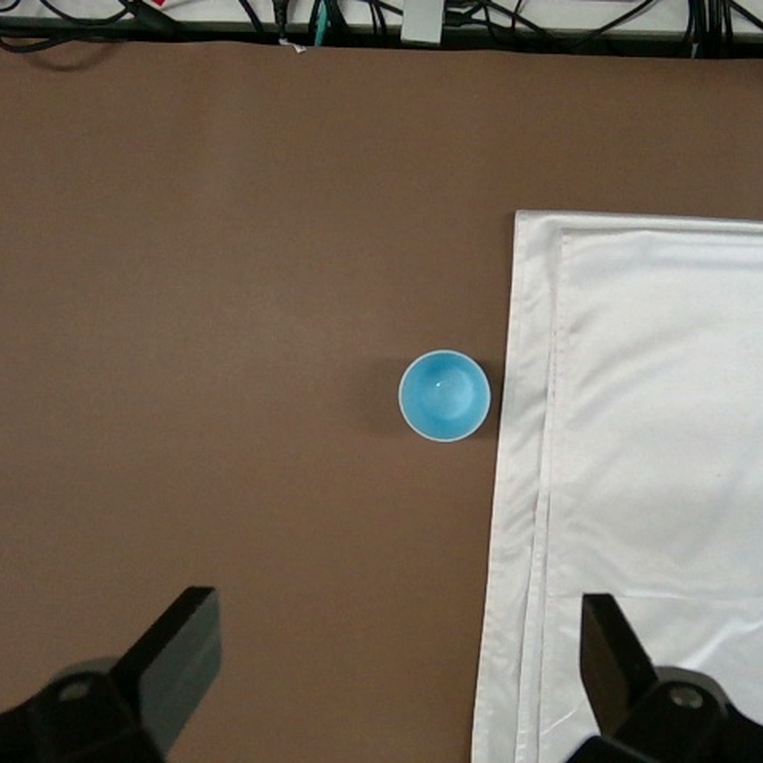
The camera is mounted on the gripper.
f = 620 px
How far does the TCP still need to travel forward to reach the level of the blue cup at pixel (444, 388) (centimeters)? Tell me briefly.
Something like 43.0 cm.
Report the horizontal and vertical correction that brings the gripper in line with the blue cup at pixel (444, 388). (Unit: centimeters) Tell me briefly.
Move 1.3 cm right and 2.5 cm up to align with the blue cup at pixel (444, 388).
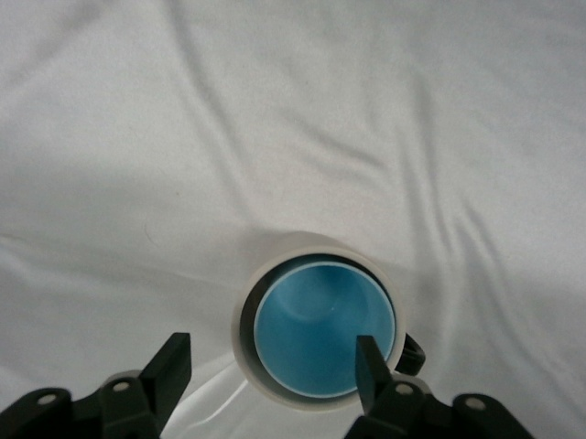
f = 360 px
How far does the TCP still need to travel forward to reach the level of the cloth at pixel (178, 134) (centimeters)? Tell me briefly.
Something like 10.4 cm.
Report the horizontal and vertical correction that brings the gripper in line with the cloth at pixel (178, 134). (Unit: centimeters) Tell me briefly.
Move 7.6 cm left and 11.8 cm up to align with the cloth at pixel (178, 134).
